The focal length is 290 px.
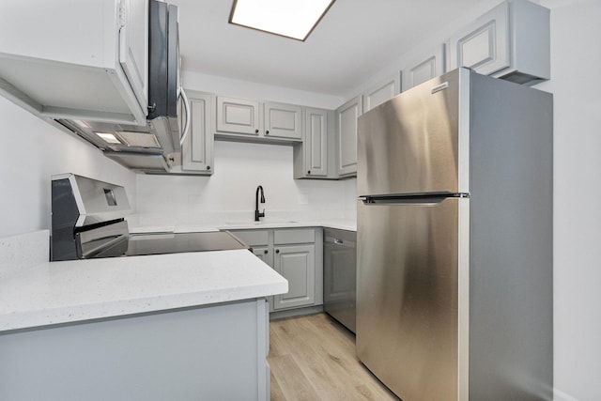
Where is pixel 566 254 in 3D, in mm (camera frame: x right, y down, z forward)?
(1329, 272, 1437)

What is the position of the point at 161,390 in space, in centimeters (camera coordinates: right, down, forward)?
(-32, 44, 67)

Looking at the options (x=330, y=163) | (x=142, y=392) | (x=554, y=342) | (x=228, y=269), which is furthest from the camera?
(x=330, y=163)

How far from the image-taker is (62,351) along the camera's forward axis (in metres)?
0.61

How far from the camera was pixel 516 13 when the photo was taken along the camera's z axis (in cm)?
140

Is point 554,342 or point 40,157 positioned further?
point 554,342

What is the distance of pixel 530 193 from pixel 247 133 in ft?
7.19

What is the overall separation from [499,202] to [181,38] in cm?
236

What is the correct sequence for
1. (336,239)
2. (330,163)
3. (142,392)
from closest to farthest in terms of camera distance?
1. (142,392)
2. (336,239)
3. (330,163)

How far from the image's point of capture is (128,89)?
2.30 feet

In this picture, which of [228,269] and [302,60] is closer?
[228,269]

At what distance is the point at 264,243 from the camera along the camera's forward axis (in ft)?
8.26

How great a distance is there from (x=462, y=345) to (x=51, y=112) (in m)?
1.72

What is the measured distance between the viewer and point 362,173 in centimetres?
182

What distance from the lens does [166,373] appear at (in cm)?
67

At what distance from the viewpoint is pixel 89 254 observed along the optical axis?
104cm

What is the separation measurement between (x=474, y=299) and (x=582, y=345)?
0.69 meters

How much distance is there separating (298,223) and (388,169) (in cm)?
136

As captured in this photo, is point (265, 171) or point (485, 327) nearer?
point (485, 327)

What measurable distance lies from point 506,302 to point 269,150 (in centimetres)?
245

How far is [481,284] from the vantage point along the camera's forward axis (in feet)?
4.05

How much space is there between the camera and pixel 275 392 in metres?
1.61

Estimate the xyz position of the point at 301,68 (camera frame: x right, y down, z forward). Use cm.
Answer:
(1, -124, 269)
